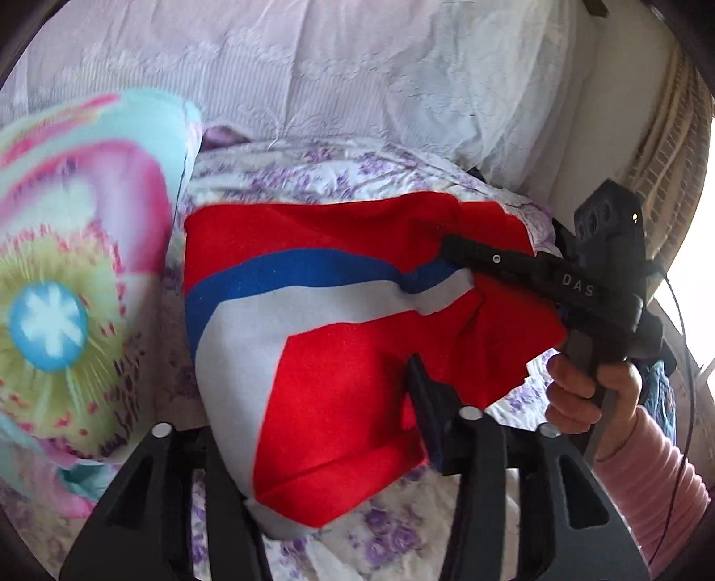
Of the point at 176,278 and the point at 471,310, which is a longer way from the camera? The point at 176,278.
Let me check the distance from the point at 323,123 to the point at 147,260. 37.8 cm.
Camera-to-point at 358,178 range? 36.5 cm.
If I drew a straight line from the point at 502,286 to the point at 176,278, how long would it be? 23.8 cm.
What is the depth value of the point at 502,286? 14.2 cm.
